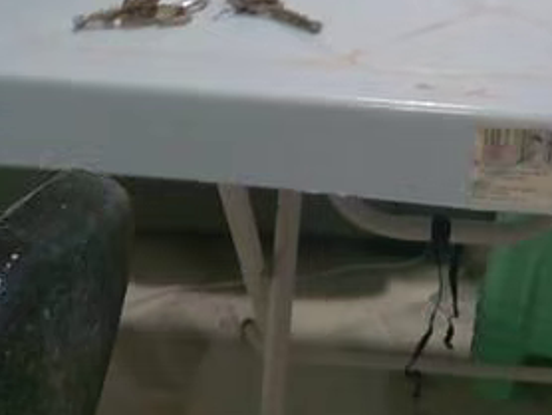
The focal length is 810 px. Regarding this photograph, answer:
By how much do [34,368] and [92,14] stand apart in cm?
32.5

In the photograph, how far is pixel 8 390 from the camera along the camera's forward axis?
2.63 inches

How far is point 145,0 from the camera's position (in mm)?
377

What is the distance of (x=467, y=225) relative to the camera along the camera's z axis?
76.3 centimetres

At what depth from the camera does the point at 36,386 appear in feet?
0.234

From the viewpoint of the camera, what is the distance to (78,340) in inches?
3.16

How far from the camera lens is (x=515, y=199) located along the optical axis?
29.2 cm

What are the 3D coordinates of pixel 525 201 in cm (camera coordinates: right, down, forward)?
(9.2, -0.2, 29.2)

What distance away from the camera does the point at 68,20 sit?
36.9 centimetres

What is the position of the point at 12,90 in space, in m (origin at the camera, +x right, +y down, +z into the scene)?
(-0.103, -0.047, 0.322)

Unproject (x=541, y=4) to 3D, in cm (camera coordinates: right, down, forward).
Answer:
(12.9, -9.9, 37.9)

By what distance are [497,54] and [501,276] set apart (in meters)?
0.785

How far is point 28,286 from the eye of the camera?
0.073 m

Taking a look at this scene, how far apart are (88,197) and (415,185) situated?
21.8 centimetres

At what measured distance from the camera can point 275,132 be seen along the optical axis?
301 mm

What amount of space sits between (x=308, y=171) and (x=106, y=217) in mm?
215
